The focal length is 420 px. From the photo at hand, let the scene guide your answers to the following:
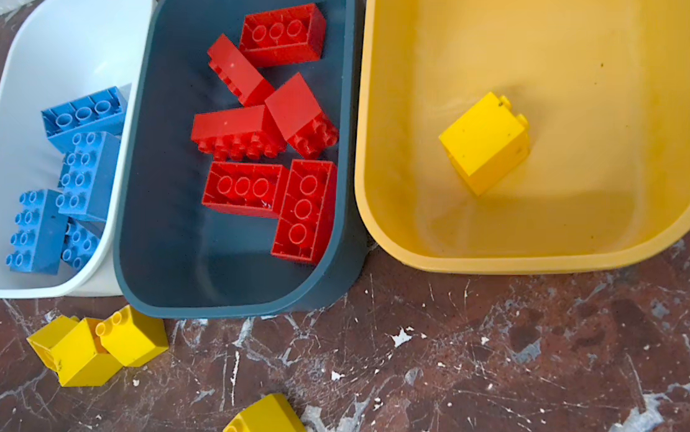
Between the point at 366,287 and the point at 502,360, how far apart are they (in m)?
0.10

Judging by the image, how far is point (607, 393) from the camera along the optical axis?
200mm

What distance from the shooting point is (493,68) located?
0.930 ft

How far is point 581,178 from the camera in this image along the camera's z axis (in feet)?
0.78

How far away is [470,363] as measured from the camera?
23.5 centimetres

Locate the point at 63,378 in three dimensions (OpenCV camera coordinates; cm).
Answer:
(-20.6, 11.4, 32.5)

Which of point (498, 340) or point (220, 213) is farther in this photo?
point (220, 213)

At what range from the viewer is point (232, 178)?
0.33 metres

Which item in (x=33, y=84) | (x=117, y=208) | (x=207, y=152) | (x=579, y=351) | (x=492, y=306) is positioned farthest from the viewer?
(x=33, y=84)

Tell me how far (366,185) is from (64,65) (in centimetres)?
36.3

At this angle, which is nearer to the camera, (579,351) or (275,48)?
(579,351)

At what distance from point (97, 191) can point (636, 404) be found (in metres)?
0.39

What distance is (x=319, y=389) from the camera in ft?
0.89

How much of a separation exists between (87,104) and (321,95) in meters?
0.22

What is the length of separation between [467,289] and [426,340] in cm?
3.8

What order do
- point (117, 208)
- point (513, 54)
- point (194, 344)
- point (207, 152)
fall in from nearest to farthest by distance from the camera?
point (513, 54) < point (117, 208) < point (194, 344) < point (207, 152)

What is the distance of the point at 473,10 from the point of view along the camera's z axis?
302 millimetres

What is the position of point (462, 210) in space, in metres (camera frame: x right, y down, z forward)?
(0.076, -0.002, 0.262)

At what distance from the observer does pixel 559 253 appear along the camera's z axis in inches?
9.03

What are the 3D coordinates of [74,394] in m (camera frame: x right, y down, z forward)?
(-0.221, 0.140, 0.360)

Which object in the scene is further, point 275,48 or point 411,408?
point 275,48

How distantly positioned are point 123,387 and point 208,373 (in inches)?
3.24

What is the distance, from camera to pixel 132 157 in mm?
309
